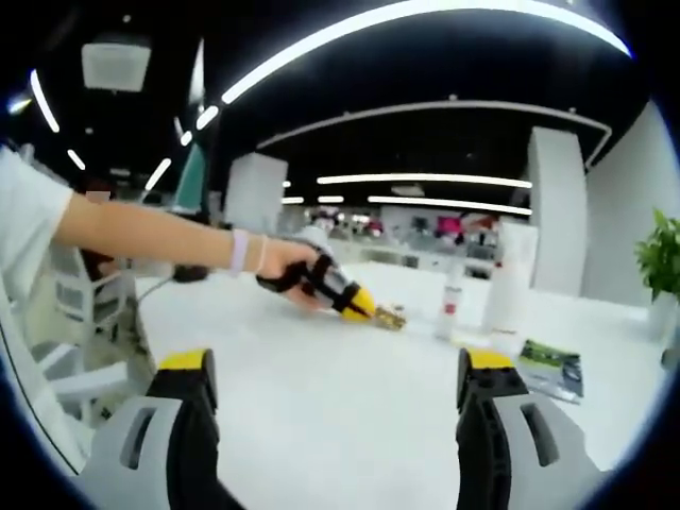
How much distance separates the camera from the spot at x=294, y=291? 350 millimetres
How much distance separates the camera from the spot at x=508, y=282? 249 millimetres
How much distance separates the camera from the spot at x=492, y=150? 2858 millimetres
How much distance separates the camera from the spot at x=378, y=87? 2328 millimetres
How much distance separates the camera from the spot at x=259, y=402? 154 millimetres
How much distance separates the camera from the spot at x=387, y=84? 2221 millimetres
